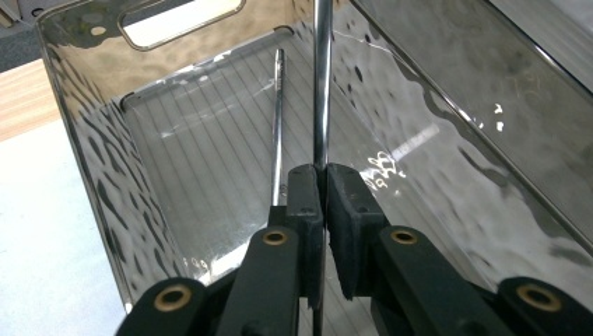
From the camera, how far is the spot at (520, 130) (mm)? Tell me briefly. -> Estimated at 170 mm.
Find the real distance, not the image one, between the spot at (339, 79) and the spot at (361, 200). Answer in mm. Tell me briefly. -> 154 mm or so.
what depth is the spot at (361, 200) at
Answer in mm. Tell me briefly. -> Around 82 mm.
